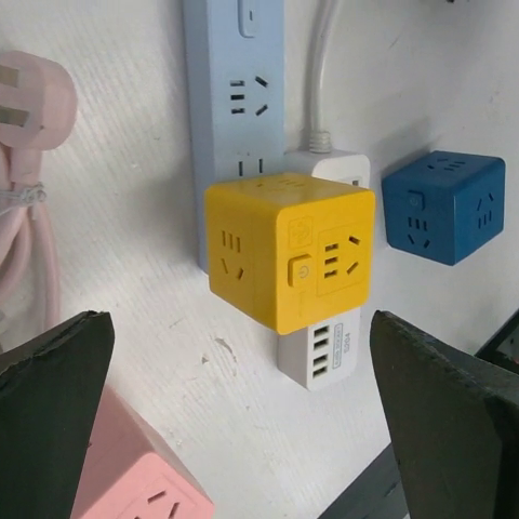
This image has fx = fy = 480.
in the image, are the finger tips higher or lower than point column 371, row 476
The finger tips are higher in the image.
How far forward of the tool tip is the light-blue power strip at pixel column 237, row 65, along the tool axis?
Something like 14.0 centimeters.
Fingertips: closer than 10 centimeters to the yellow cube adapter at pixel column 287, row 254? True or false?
true
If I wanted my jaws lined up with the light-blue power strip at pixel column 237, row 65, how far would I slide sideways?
For the light-blue power strip at pixel column 237, row 65: 0.2 centimeters to the right.
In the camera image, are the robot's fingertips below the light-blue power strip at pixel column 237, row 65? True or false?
True.
